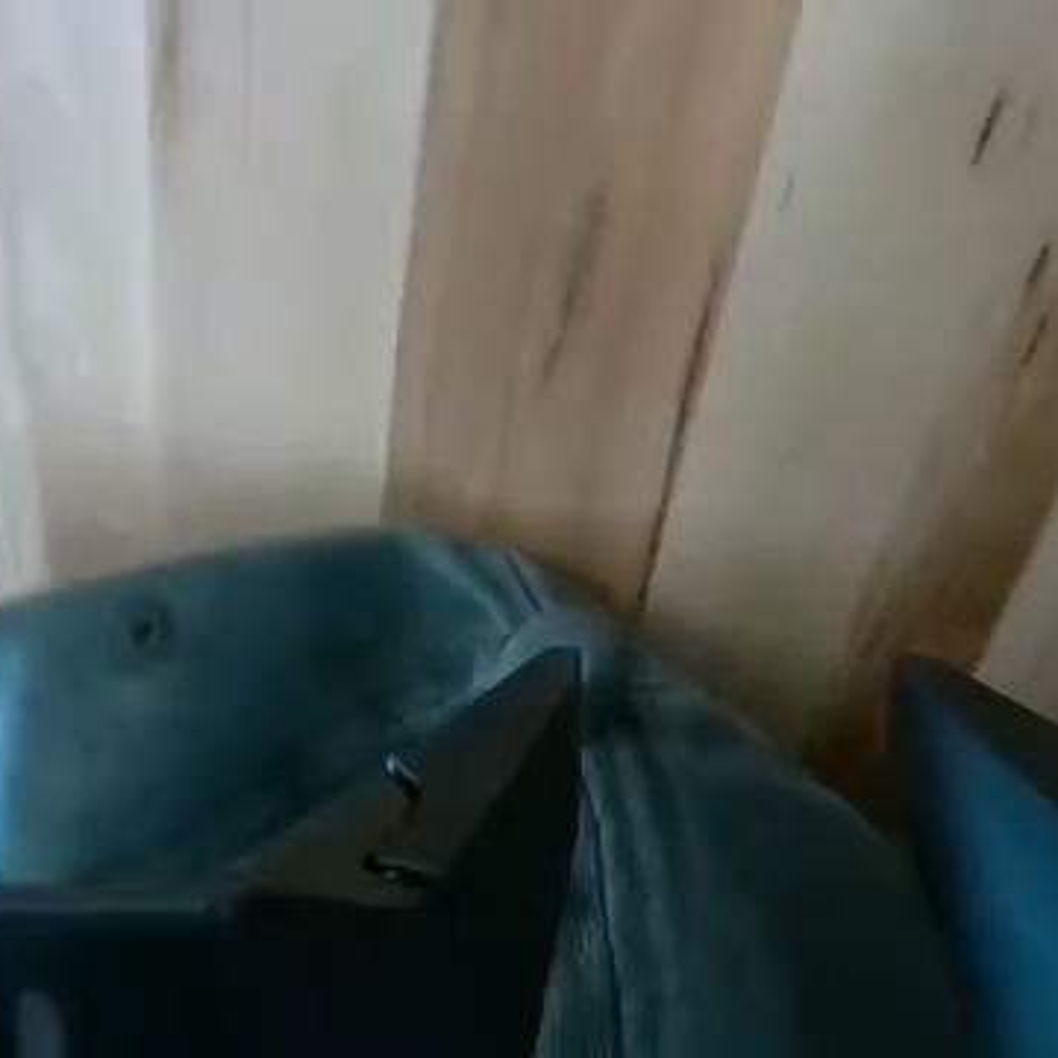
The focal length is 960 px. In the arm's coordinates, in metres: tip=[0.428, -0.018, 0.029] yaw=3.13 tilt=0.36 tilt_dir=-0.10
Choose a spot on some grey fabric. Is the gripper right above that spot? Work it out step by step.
Grey fabric: pixel (692, 853)
Spot straight below the gripper: (792, 645)
Error right in the picture ≈ -0.006 m
Error up in the picture ≈ -0.018 m
Picture right, in the arm's axes = (cos(yaw), sin(yaw)) = (cos(3.13), sin(3.13)) = (-1.000, 0.012)
Picture up, in the arm's axes = (-sin(yaw), cos(yaw)) = (-0.012, -1.000)
Move = error right · picture right + error up · picture up = -0.006 · (-1.000, 0.012) + (-0.018) · (-0.012, -1.000) = (0.006, 0.018) m
New position = tip + move = (0.428, -0.018) + (0.006, 0.018) = (0.434, 0.000) m
Length of the move = √(0.006² + 0.018²) = 0.019 m
Lined up (within 0.02 m)? 0.019 < 0.02, so yes
